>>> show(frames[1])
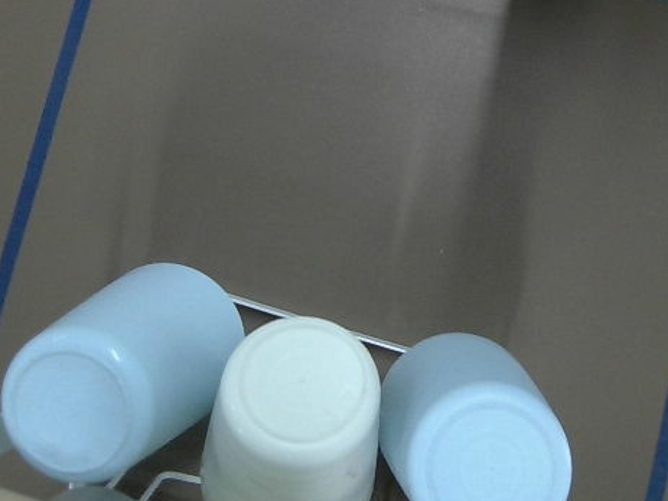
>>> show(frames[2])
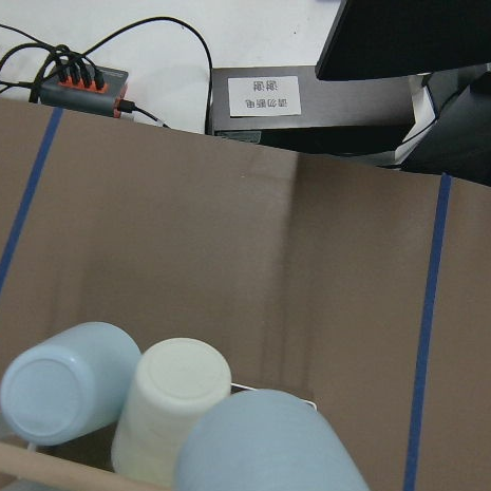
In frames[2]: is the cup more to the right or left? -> Left.
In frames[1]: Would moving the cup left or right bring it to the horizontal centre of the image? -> Right.
